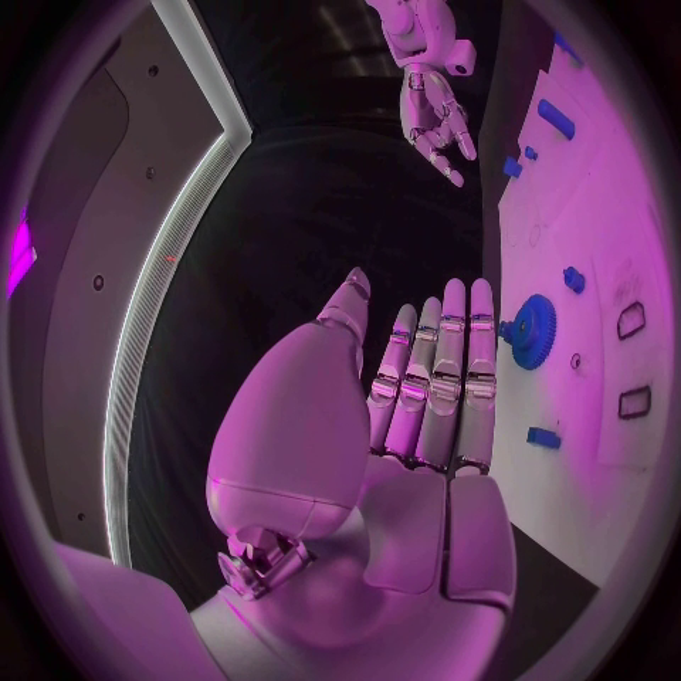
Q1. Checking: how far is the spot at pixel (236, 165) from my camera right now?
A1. 98.5 centimetres

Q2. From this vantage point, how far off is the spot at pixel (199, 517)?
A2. 48.5 centimetres

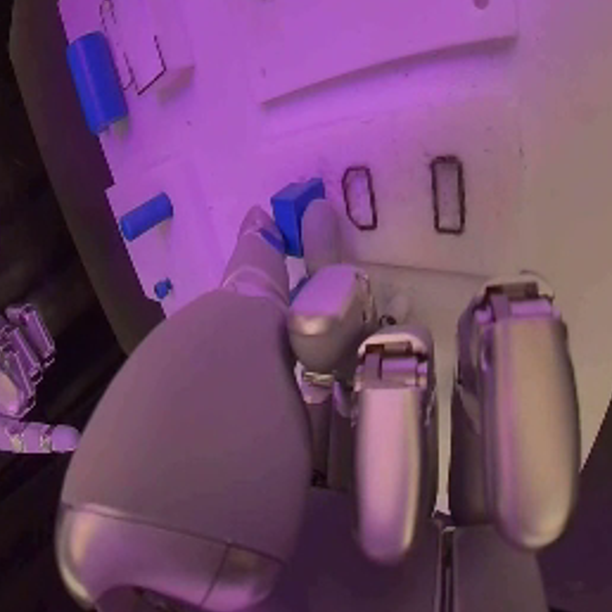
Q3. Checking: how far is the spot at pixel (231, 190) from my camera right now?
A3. 17.8 centimetres

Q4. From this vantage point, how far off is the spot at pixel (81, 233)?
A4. 42.0 centimetres

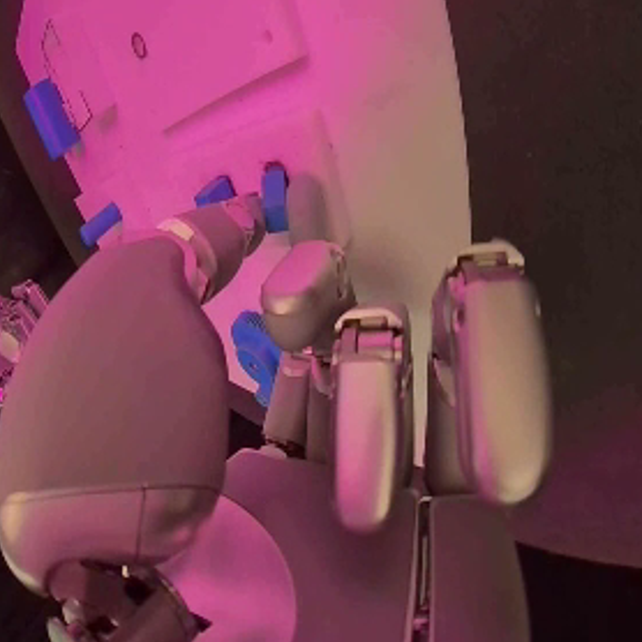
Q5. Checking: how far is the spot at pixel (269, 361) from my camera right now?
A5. 22.1 centimetres

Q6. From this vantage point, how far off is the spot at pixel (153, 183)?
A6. 19.2 centimetres

